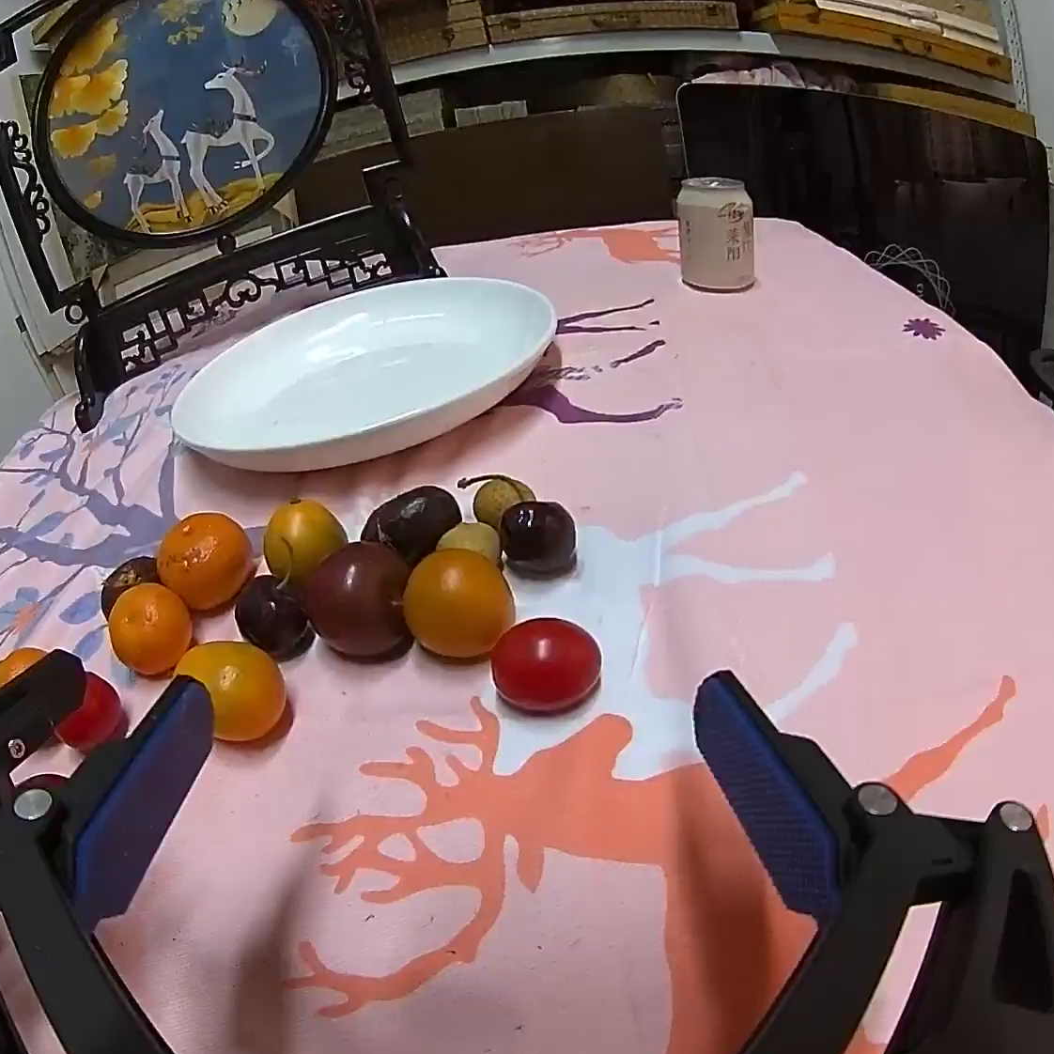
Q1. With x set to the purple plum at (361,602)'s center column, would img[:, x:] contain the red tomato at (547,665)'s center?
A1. yes

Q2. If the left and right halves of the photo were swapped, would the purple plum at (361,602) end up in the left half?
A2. no

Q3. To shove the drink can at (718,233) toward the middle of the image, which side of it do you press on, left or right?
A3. right

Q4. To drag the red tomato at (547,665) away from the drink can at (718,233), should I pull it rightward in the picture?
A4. no

